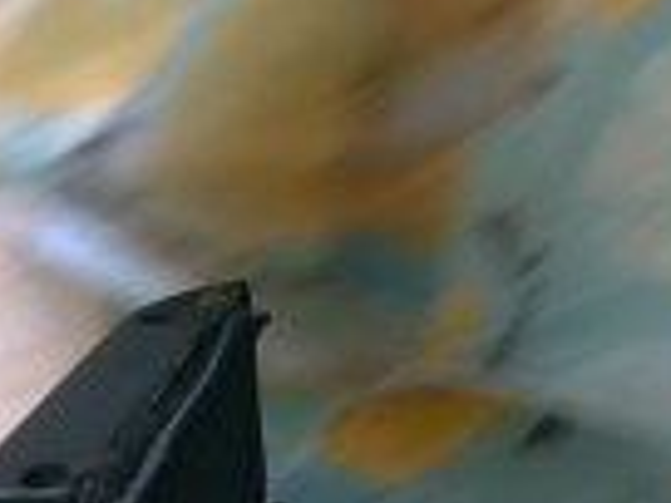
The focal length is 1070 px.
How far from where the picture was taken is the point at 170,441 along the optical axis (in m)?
0.082

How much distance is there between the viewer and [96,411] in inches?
3.23

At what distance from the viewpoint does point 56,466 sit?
7.5cm

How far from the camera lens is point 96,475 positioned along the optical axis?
74 mm

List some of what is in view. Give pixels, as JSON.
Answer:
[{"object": "cloth", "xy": [638, 101]}]

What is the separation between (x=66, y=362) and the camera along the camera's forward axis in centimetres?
19.7

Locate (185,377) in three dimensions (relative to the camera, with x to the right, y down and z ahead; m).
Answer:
(-0.012, 0.010, 0.088)

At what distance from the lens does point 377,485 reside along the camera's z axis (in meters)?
0.164

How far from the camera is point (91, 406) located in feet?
0.272

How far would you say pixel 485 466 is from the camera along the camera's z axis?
0.548ft
